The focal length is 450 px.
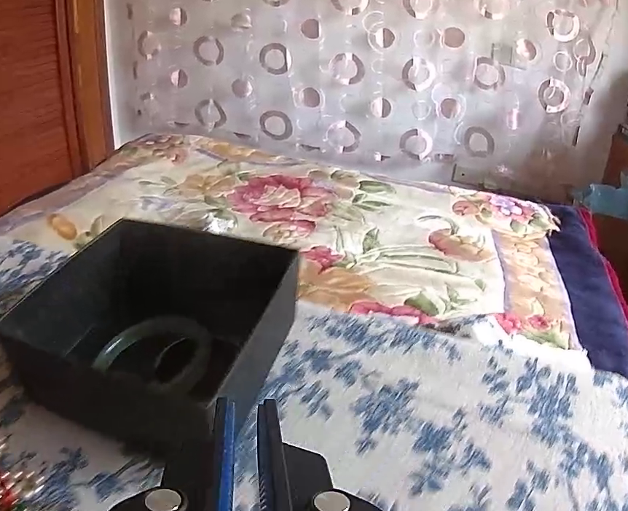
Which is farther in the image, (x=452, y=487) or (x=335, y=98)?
(x=335, y=98)

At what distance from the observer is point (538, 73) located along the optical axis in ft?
5.469

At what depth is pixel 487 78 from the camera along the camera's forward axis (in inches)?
69.13

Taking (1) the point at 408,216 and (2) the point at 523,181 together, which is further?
(2) the point at 523,181

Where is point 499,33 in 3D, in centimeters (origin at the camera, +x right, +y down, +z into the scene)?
(82.1, -95.4, 164.5)

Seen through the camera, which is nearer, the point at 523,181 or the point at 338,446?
the point at 338,446

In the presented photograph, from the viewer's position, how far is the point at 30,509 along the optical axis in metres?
0.152

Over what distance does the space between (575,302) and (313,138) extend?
147.6cm

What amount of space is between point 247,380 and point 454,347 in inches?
5.89

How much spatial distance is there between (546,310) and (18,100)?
1.365 metres

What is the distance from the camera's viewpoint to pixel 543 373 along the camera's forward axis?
26.9cm

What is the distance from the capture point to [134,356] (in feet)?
0.803

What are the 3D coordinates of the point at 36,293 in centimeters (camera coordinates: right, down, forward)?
(-15.0, 1.8, 21.1)

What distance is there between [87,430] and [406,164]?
1991 mm

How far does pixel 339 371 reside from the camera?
10.21 inches

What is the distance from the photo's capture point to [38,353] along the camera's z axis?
175 millimetres

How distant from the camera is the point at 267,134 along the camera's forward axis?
2099mm

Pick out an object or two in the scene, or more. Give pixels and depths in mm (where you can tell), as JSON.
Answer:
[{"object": "blue-flowered quilt", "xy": [466, 395], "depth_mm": 250}, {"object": "green bangle", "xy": [154, 350]}]
